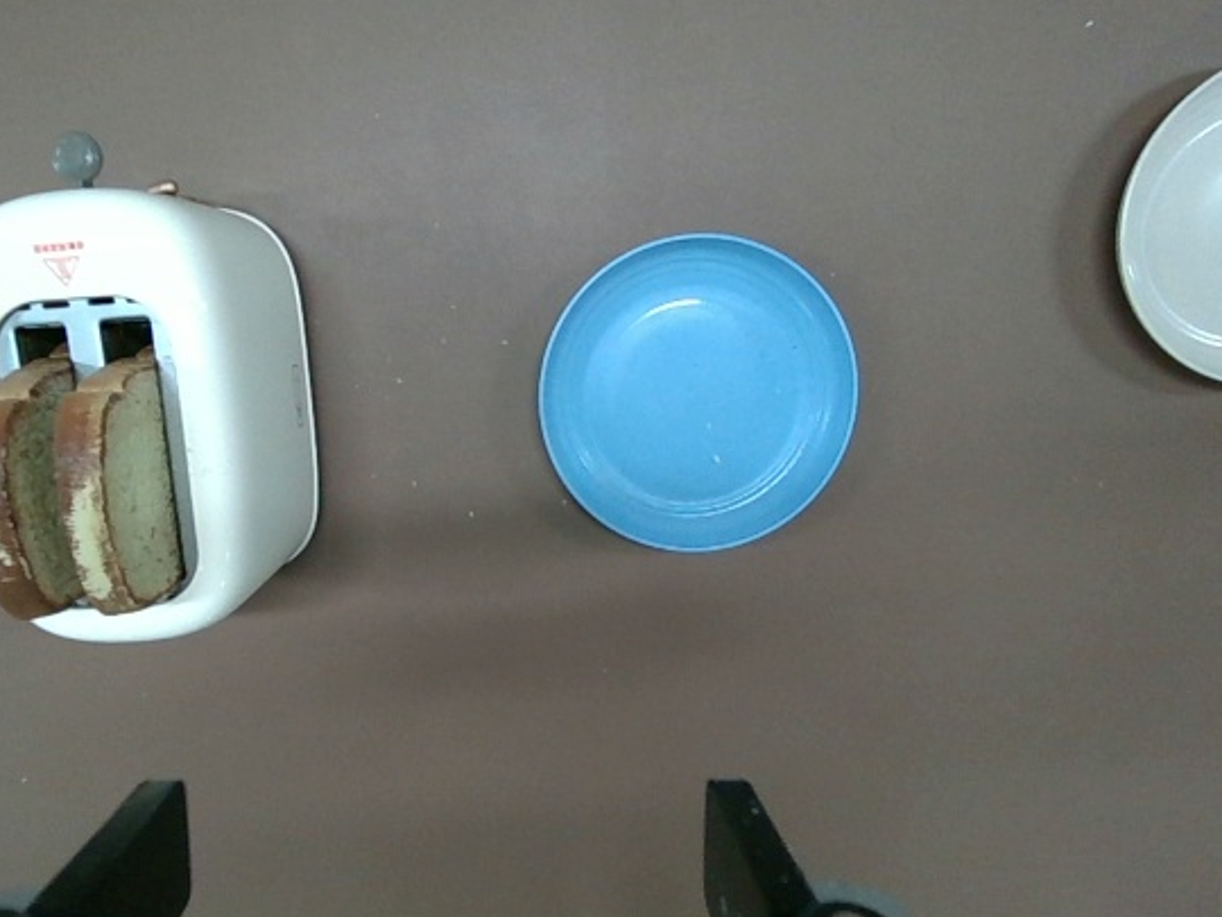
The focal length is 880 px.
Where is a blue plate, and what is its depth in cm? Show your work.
Pixel: (702, 379)
Edges: (539, 392), (856, 392)
Apparent size = 856 − 539 = 317 px
Real size ≈ 19.8 cm
Distance = focal length × real size ÷ apparent size = 880 × 19.8 ÷ 317 = 55.0 cm
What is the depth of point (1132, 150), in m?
0.537
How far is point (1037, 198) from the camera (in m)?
0.543
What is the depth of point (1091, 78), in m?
0.529
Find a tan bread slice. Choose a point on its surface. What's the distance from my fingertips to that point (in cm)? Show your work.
Where the fingertips would meet: at (450, 798), depth ≈ 16.4 cm
Tan bread slice: at (3, 433), depth ≈ 35.5 cm
Forward = object depth − fingertip depth = 35.5 − 16.4 = 19.1 cm
Right of the fingertips ≈ -19.4 cm
Down from the fingertips ≈ -7.6 cm
Straight-line distance = √(forward² + right² + down²) = √(19.1² + (-19.4)² + (-7.6)²) = 28.3 cm
